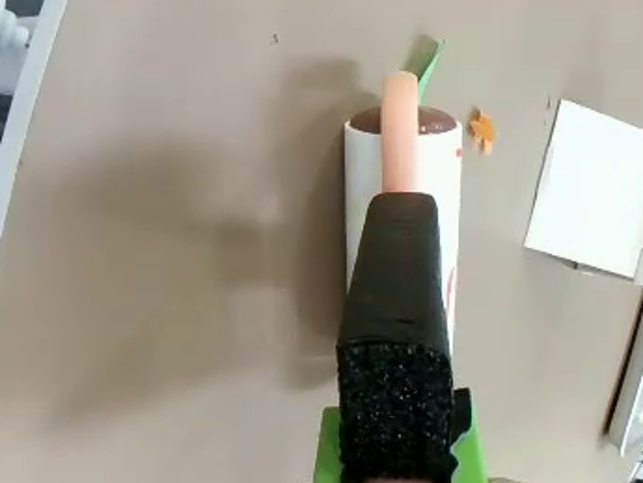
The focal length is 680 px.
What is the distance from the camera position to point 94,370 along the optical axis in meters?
0.202

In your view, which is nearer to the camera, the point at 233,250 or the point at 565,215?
the point at 233,250

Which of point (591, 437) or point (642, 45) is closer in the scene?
point (642, 45)

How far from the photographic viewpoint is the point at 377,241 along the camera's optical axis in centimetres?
15.2

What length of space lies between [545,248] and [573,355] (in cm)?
20.7

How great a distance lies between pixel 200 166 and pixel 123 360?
67mm

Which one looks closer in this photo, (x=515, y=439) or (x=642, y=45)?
(x=515, y=439)

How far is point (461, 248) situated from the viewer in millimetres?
364

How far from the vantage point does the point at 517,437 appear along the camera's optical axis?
516mm

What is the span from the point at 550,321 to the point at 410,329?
0.426m

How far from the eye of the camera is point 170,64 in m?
0.198

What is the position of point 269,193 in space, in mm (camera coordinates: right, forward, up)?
(-19, 243, 17)

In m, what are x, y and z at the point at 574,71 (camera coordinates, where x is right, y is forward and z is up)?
(0.176, 0.438, 0.118)

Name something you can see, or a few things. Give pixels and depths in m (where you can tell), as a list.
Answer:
- orange scrap (483, 127): 0.345 m
- table (196, 144): 0.213 m
- green scrap (431, 62)

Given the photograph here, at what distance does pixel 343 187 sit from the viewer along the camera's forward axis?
0.274 meters

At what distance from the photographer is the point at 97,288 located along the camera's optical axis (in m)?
0.197

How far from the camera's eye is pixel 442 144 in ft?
0.803

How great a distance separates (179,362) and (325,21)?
0.134m
